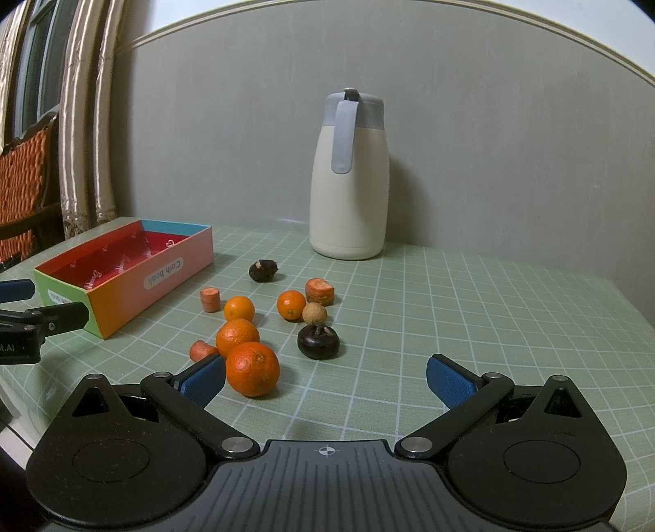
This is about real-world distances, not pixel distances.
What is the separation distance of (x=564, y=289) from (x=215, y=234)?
68.9 cm

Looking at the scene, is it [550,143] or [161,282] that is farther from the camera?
[550,143]

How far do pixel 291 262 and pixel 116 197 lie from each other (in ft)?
2.320

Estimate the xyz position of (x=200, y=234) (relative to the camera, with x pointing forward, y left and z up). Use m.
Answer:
(0.413, 0.179, 0.071)

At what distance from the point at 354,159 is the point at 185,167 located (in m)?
0.484

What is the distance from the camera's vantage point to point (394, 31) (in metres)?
0.439

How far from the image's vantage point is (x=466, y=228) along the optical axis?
56.0cm

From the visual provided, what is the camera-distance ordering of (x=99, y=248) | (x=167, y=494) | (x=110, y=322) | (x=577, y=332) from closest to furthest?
(x=167, y=494) → (x=110, y=322) → (x=577, y=332) → (x=99, y=248)

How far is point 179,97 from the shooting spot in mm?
604

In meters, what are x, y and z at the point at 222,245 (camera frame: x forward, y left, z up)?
(0.541, 0.188, 0.070)

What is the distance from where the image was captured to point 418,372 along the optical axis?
0.844 feet

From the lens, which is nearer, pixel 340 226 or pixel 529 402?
pixel 529 402

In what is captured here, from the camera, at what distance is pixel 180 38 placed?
0.535m

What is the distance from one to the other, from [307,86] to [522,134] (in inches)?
17.46

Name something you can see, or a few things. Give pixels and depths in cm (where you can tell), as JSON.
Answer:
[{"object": "cream thermos jug", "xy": [350, 180]}, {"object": "tan longan", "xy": [313, 314], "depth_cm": 30.7}, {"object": "colourful open box", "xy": [122, 287], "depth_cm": 28.1}]

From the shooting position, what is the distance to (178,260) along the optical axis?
374 mm

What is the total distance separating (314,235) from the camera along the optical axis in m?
0.502

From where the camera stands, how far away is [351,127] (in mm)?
370
